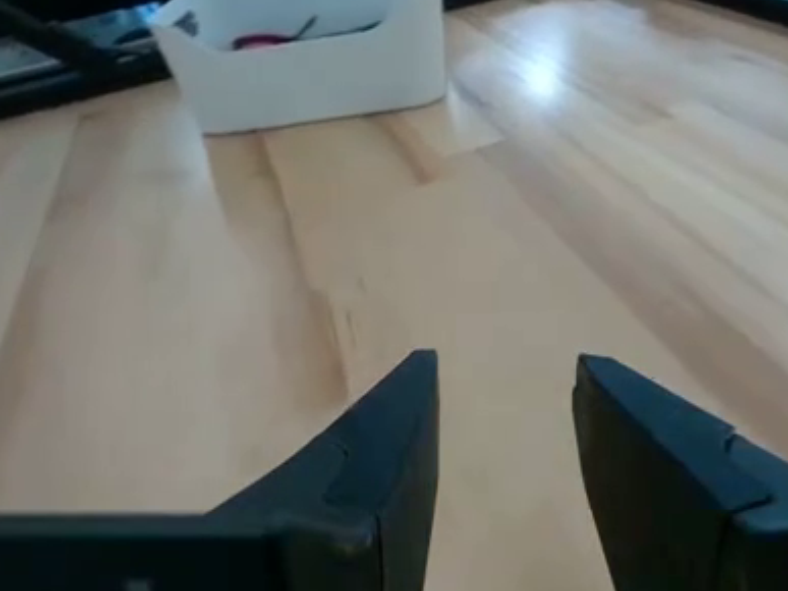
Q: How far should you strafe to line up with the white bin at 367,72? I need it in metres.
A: 0.066 m to the left.
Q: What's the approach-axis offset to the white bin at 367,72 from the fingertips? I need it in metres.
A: Still 0.353 m.
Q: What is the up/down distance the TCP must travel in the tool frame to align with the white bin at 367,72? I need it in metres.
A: Nudge it 0.020 m up.
